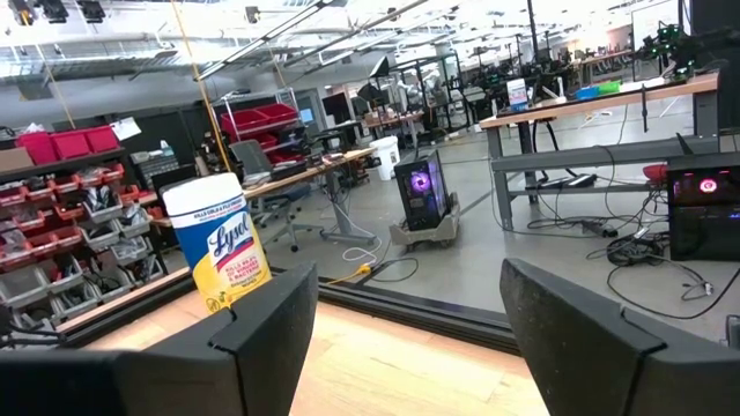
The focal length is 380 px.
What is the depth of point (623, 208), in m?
2.445
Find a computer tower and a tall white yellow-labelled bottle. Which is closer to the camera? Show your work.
Computer tower: at (420, 177), depth ≈ 250.7 cm
Tall white yellow-labelled bottle: at (204, 201), depth ≈ 50.5 cm
Depths: 50.5 < 250.7
Answer: tall white yellow-labelled bottle
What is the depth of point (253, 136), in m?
4.718
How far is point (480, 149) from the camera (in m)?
5.148
